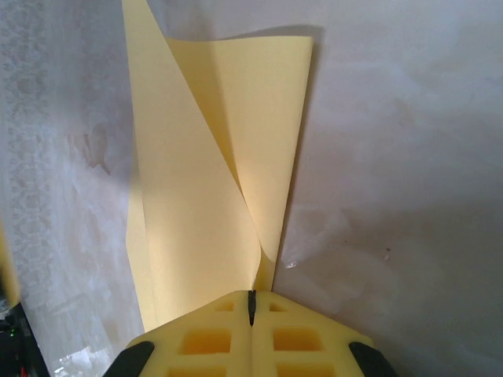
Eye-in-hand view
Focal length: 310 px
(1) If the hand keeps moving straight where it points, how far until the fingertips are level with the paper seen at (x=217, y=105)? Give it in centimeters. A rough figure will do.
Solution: About 3 centimeters.
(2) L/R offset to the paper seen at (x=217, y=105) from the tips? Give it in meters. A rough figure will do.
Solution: 0.01 meters to the left.
